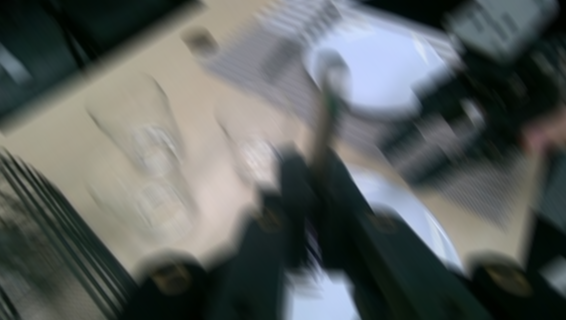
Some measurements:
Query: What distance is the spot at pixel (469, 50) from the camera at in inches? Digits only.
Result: 8.6
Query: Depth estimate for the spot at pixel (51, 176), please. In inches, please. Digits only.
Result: 13.6
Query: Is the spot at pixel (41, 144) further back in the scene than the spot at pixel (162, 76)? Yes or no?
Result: no
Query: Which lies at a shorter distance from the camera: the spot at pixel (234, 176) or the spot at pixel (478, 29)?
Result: spot at pixel (478, 29)
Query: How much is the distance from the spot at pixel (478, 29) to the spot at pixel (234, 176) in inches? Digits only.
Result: 10.4
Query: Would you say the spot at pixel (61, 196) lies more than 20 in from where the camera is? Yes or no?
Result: no
